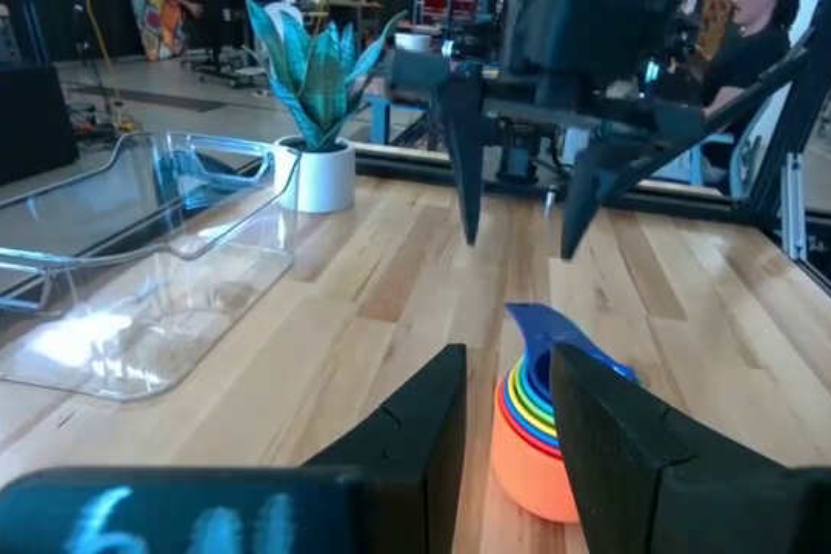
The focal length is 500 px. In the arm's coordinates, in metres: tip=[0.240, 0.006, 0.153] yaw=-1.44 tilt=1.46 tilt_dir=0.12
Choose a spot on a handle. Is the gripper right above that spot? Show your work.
Handle: at (37, 271)
Where the gripper would land: below the picture
Offset right in the picture ≈ -0.232 m
Offset up in the picture ≈ 0.146 m
Picture right, in the arm's axes = (cos(yaw), sin(yaw)) = (cos(-1.44), sin(-1.44)) = (0.130, -0.991)
Picture up, in the arm's axes = (-sin(yaw), cos(yaw)) = (0.991, 0.130)
Move = offset right × picture right + offset up × picture up = -0.232 × (0.130, -0.991) + 0.146 × (0.991, 0.130) = (0.115, 0.249) m
Goal = tip + move = (0.240, 0.006) + (0.115, 0.249) = (0.355, 0.255) m
Distance to move = √(0.115² + 0.249²) = 0.274 m
Lined up (within 0.02 m)? 0.274 ≥ 0.02, so no
